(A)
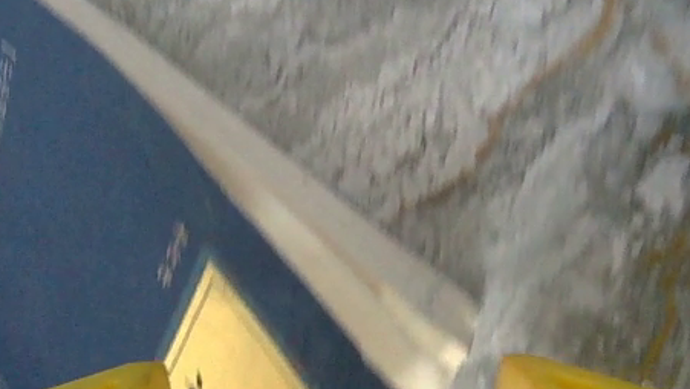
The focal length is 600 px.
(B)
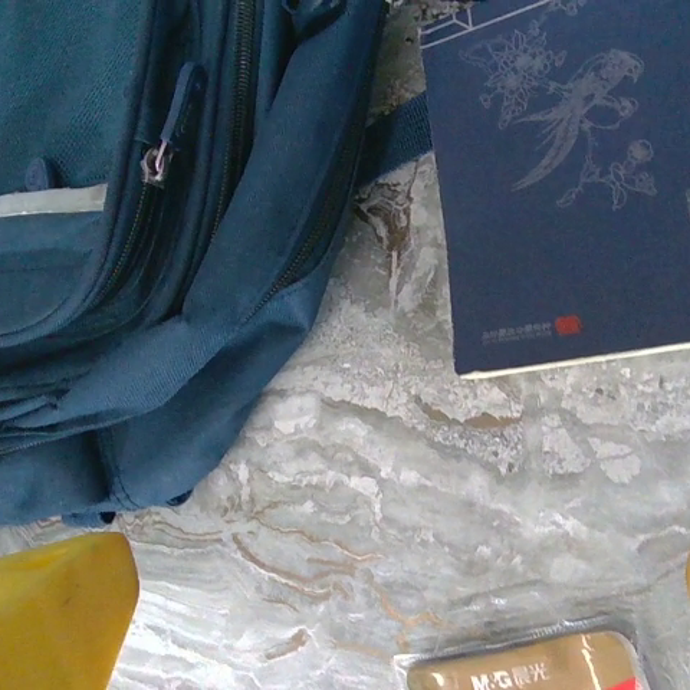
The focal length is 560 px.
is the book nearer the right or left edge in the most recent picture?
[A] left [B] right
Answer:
B
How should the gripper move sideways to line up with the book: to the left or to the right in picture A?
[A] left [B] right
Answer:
A
